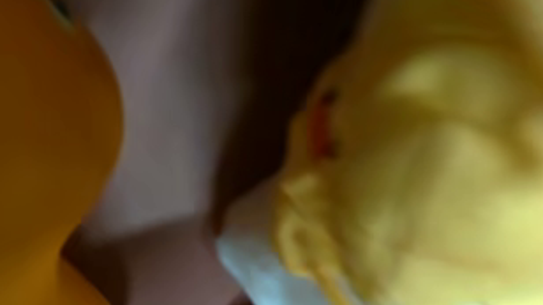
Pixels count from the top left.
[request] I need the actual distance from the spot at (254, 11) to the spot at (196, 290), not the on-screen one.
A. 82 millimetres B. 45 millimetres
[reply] A
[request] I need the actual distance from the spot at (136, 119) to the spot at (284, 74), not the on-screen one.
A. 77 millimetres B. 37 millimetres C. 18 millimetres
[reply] B
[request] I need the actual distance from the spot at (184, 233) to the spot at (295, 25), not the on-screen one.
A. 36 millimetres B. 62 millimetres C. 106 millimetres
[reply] B
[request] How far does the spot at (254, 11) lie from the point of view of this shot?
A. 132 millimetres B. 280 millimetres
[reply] A
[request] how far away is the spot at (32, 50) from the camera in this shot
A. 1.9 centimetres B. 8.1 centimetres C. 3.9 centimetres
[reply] B
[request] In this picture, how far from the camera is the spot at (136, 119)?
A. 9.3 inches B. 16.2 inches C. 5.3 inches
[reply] C
